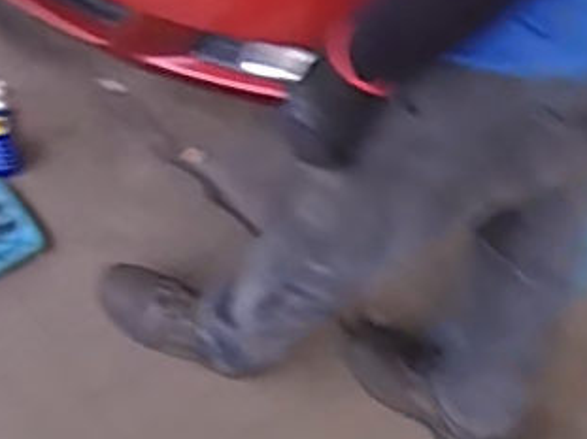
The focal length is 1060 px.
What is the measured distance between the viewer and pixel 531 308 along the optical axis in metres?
1.42

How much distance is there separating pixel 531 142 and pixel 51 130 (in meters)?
1.20

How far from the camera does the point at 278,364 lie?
5.352 ft

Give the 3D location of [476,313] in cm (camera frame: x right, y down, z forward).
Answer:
(24.0, 12.5, 144.2)

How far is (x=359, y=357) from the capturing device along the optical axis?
165.1 centimetres

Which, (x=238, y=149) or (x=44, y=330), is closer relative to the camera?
(x=44, y=330)

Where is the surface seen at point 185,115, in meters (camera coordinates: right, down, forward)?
(-0.204, -0.196, 1.995)

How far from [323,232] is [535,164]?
273 millimetres

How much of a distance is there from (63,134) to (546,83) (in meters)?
1.23

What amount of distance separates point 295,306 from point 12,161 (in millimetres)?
800

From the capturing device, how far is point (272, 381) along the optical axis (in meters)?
1.64

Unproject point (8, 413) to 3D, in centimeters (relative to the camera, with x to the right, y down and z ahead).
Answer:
(-43.0, 29.4, 157.4)

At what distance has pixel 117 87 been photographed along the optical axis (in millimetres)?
2013

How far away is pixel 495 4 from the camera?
2.715ft

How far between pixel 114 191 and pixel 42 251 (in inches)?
7.46

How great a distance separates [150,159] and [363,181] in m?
0.96

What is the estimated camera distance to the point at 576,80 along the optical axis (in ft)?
2.89

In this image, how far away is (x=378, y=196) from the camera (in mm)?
1052

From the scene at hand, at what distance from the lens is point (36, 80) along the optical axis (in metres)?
2.00
